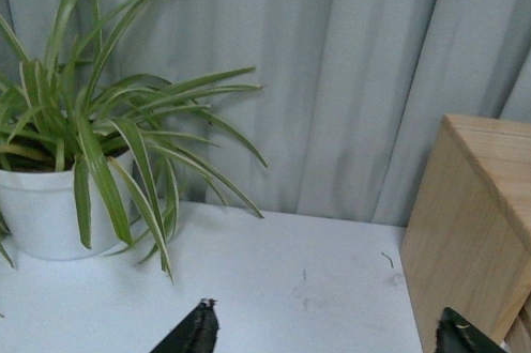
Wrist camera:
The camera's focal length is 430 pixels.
(1) how much to nudge the hand left or right for the potted spider plant at <56, 165>
Solution: left: 237 millimeters
(2) Along the line the hand is pointing, how far ahead of the fingertips does the potted spider plant at <56, 165> lie?
Solution: 323 millimeters
